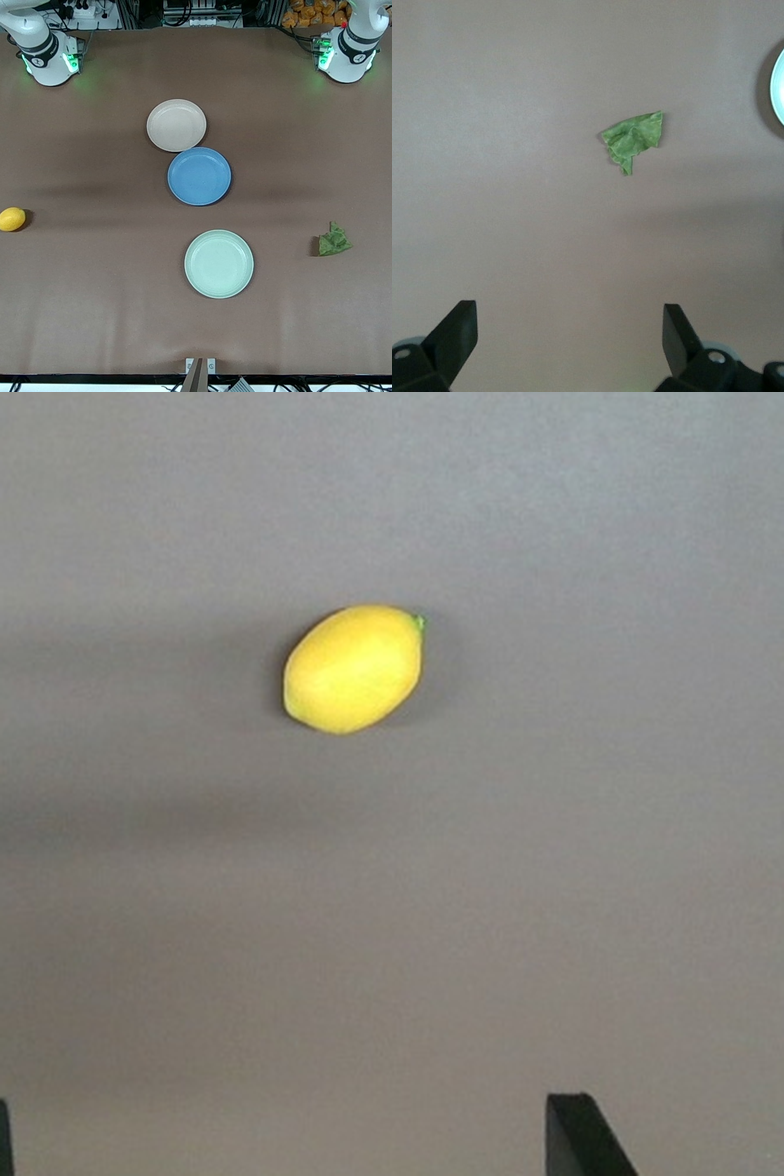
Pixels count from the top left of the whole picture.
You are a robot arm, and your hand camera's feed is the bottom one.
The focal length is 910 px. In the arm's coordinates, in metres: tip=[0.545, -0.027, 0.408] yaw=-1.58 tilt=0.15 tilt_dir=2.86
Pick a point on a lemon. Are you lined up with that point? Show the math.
Lemon: pixel (350, 670)
Where the gripper would land: (340, 719)
Offset right in the image ~ 0.006 m
Offset up in the image ~ 0.029 m
Image right, in the arm's axes = (cos(yaw), sin(yaw)) = (cos(-1.58), sin(-1.58)) = (-0.009, -1.000)
Image up, in the arm's axes = (-sin(yaw), cos(yaw)) = (1.000, -0.009)
Move = offset right * image right + offset up * image up = 0.006 * (-0.009, -1.000) + 0.029 * (1.000, -0.009) = (0.029, -0.006) m
Target = tip + move = (0.545, -0.027) + (0.029, -0.006) = (0.574, -0.033) m
Distance to move = sqrt(0.029**2 + (-0.006)**2) = 0.030 m
Lined up (within 0.02 m)? 0.030 >= 0.02, so no
